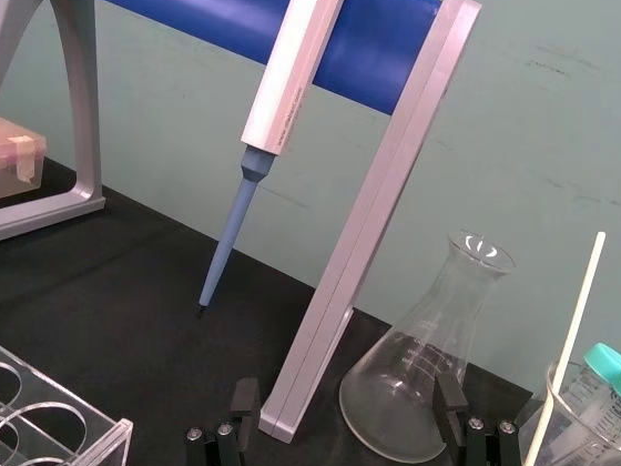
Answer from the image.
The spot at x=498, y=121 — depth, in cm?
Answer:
58 cm.
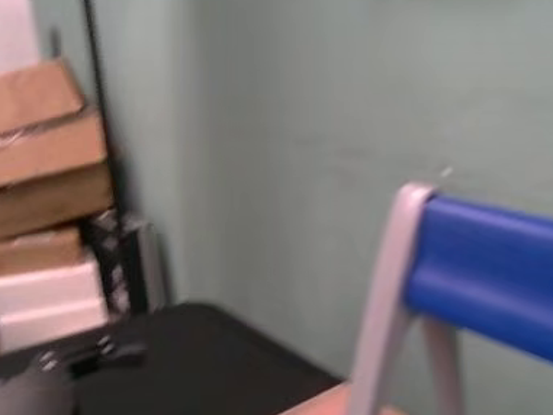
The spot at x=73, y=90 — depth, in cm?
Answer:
176 cm.
